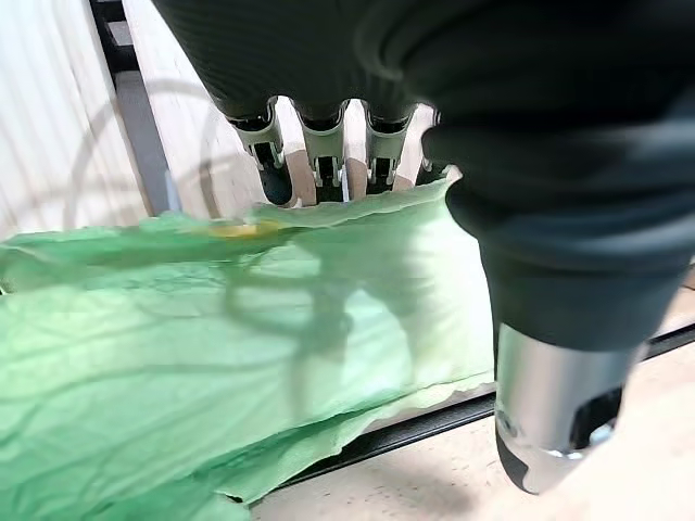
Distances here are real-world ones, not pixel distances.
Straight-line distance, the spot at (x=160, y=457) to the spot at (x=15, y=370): 52 millimeters.
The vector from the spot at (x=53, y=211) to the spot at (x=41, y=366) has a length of 107 millimeters.
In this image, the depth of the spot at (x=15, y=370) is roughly 105 millimeters.
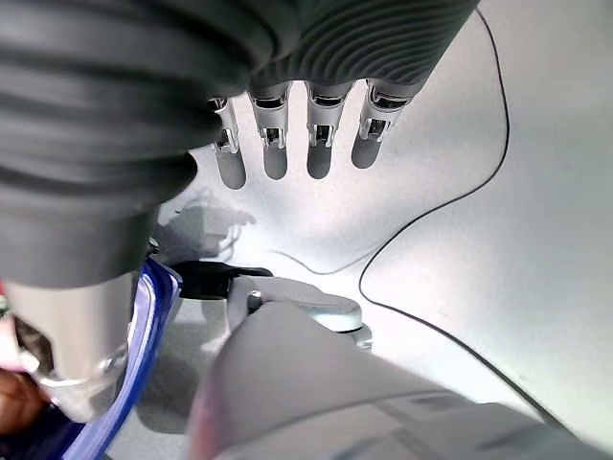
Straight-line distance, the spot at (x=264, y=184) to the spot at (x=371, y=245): 272 millimeters.
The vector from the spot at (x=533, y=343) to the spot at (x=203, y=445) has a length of 902 millimeters.
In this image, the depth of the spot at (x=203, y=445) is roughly 87 millimeters.
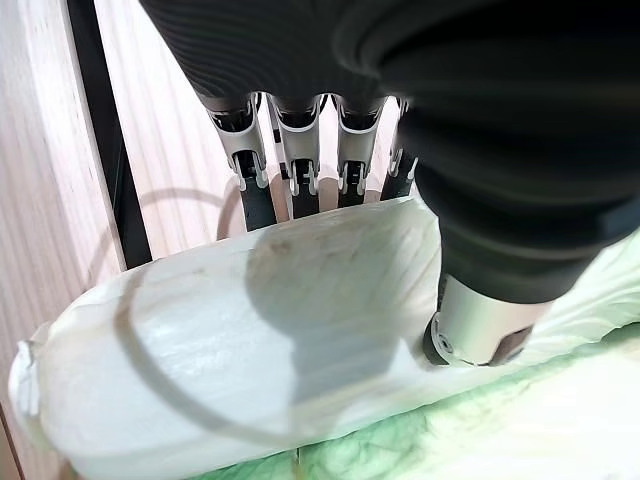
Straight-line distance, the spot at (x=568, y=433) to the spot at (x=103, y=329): 204 millimeters.
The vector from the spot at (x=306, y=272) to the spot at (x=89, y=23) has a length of 173 millimeters.
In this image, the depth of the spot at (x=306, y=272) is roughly 131 millimeters.
